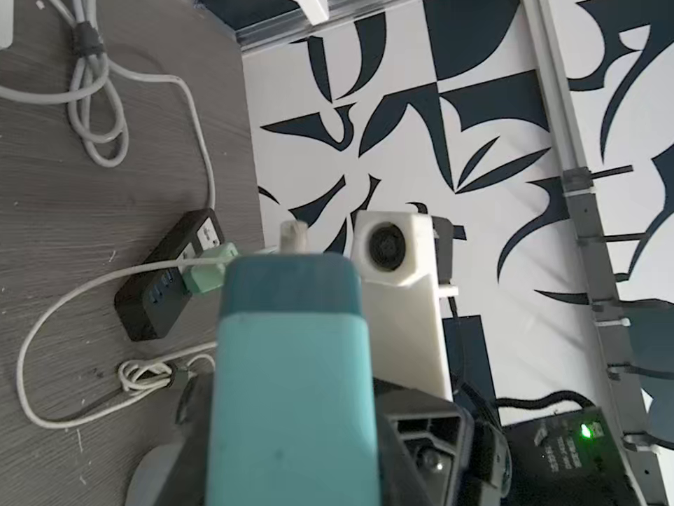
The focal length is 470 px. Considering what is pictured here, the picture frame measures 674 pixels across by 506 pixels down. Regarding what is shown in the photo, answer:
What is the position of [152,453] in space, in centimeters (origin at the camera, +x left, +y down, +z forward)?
(16.7, 16.5, 43.3)

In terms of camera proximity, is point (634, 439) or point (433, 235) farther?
point (634, 439)

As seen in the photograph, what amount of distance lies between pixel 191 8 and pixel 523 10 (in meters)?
0.475

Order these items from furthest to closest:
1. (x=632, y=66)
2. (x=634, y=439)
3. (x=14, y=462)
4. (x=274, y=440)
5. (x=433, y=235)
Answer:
(x=634, y=439) → (x=632, y=66) → (x=14, y=462) → (x=433, y=235) → (x=274, y=440)

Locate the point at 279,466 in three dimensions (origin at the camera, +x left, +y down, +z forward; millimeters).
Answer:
(8, 26, 67)

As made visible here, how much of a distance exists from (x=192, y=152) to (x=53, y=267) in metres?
0.257

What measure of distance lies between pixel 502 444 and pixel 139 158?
40.6 cm

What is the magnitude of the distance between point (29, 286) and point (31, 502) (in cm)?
13.4

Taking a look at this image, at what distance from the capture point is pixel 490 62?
0.691 metres

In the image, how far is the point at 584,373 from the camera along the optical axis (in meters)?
0.698

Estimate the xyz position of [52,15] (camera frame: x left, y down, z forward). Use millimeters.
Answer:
(247, -192, 359)

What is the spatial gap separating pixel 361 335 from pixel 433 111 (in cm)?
69.2

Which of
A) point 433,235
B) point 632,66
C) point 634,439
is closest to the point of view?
point 433,235

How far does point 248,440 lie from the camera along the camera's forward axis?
0.223 ft

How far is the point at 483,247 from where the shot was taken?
0.717 metres

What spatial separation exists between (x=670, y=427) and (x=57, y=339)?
695 mm

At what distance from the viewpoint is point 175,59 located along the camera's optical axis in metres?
0.553

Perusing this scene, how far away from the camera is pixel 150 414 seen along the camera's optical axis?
444 millimetres

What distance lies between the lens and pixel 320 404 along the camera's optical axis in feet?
0.232

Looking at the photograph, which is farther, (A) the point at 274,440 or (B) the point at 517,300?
(B) the point at 517,300

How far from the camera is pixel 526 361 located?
71.6 cm

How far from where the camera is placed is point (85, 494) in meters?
0.365
